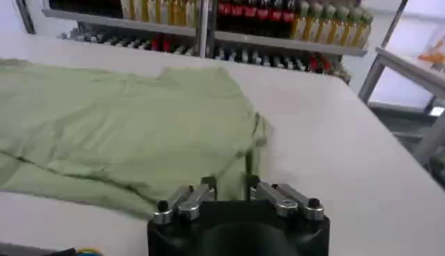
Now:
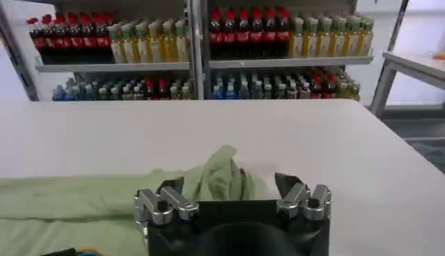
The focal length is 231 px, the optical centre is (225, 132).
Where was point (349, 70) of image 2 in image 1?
[344, 61]
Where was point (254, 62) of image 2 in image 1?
[257, 39]
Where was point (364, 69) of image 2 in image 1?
[357, 61]
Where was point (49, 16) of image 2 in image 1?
out of view
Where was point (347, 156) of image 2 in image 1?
[321, 114]
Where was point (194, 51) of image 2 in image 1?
[201, 17]
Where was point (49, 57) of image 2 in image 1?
[56, 2]
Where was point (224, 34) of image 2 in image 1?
[233, 7]
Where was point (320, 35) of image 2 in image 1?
[322, 22]
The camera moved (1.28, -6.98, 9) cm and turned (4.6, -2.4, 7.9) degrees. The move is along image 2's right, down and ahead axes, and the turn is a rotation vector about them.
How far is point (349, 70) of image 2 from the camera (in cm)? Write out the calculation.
Same point in image 1: (344, 61)
Lens distortion: small
Without the rotation = (344, 61) rotated by (-4.6, 2.4, -7.9) degrees = (344, 63)
Shift in y = 63 - 70 = -7 px, too small to triangulate
Depth by eye ≈ 177.3 cm
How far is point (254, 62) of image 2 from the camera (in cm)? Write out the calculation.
Same point in image 1: (257, 39)
Lens distortion: small
Without the rotation = (257, 39) rotated by (-4.6, 2.4, -7.9) degrees = (254, 55)
Shift in y = 55 - 62 = -7 px, too small to triangulate
Depth by eye ≈ 125.7 cm
